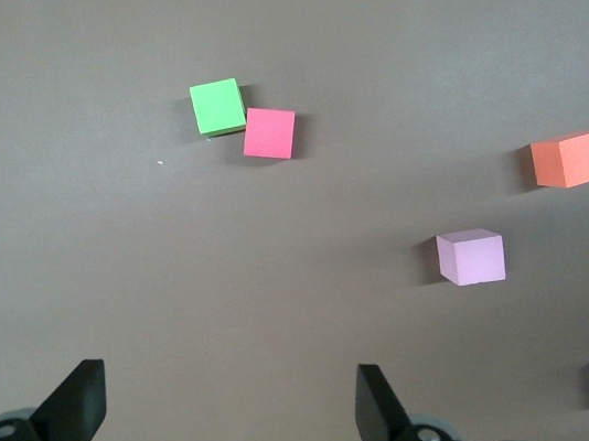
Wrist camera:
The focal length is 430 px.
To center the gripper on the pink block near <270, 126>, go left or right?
right
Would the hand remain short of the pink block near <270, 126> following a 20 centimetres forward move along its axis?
yes
